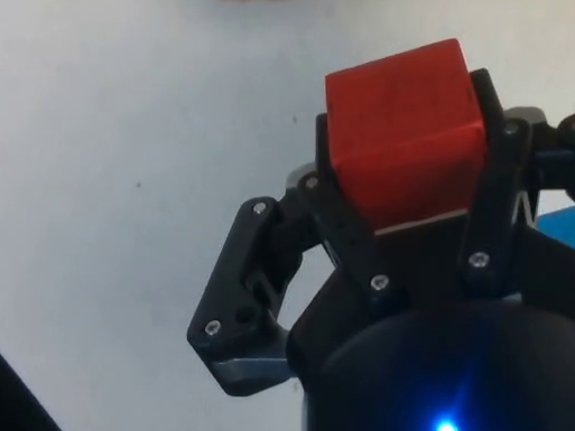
**Can you tell how far the surface at (472, 34) is from the camera? Measure in mm.**
~372 mm

**Estimate the distance between the camera and the surface at (53, 408). Measure in mm.**
~606 mm

**Give the range difference of the surface at (17, 401) relative to the surface at (9, 53). Measure in mm.**
~205 mm

**Please tell me the depth of the surface at (279, 397) as seen from the camera. Measure in mm.**
~580 mm

**What's the distance from my viewpoint to the surface at (571, 18)? Measure in mm.**
~363 mm

